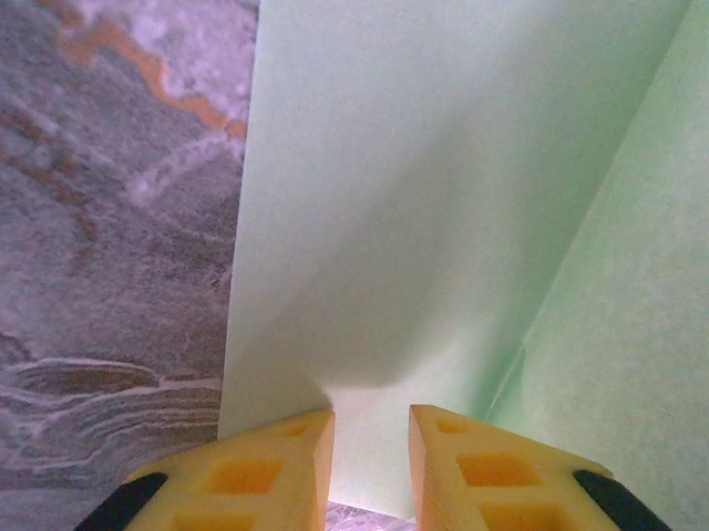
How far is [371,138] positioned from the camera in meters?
0.061

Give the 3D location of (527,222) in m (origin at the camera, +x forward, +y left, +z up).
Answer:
(0.088, -0.034, 0.009)

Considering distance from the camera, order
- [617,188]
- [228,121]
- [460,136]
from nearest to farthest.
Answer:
[228,121]
[460,136]
[617,188]

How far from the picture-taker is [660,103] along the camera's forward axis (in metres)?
0.085

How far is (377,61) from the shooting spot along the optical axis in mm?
55

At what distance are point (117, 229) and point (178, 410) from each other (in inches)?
1.27

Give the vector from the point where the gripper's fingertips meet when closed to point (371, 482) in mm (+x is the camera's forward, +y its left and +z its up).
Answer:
(23, -2, -23)

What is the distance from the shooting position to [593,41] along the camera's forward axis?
0.073 m

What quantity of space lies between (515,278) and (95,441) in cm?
8.3

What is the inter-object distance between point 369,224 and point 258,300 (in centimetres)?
2.1

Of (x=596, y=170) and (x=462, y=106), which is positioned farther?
(x=596, y=170)

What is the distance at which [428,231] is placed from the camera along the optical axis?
0.076 metres

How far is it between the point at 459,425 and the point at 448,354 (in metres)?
0.022

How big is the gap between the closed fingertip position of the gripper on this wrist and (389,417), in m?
0.009

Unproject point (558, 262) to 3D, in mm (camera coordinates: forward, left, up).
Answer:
(100, -46, 1)

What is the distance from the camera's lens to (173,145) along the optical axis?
46mm

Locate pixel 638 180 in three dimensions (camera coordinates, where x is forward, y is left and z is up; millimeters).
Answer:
(87, -56, 17)

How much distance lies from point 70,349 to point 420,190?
2.09 inches

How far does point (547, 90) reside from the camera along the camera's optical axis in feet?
0.243

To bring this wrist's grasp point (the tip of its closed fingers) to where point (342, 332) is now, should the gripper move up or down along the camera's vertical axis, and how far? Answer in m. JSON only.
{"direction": "up", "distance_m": 0.023}

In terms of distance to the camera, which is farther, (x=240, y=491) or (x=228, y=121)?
(x=240, y=491)

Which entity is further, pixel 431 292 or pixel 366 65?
pixel 431 292

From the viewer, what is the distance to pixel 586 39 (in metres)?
0.072

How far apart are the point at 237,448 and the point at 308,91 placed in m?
0.056

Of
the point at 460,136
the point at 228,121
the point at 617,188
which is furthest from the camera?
the point at 617,188

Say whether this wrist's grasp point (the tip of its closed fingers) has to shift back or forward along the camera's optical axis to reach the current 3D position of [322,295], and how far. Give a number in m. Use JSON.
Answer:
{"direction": "back", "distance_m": 0.022}

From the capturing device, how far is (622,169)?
0.293 ft
